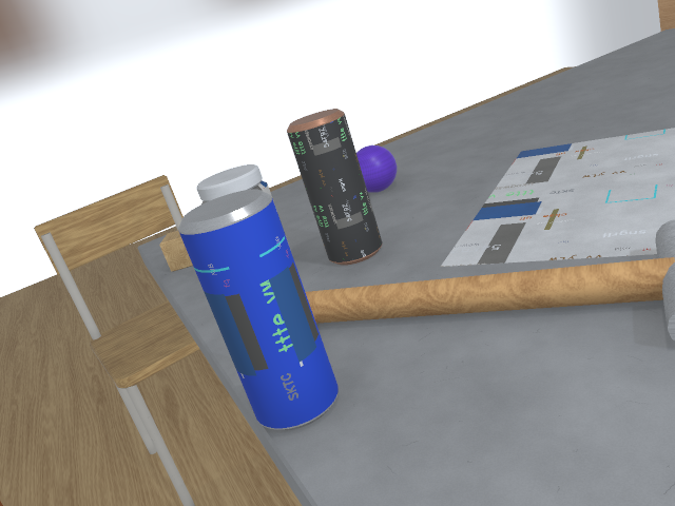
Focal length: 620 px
Looking at this photo, would you say the ball seen at column 377, row 168 is nearer to the camera than pixel column 204, row 248? Return a boolean.
=> False
For this image, determine the depth of the can seen at column 335, row 186. (in meters)
=> 0.535
Report the depth value at pixel column 648, row 162. (in meters)
=> 0.580
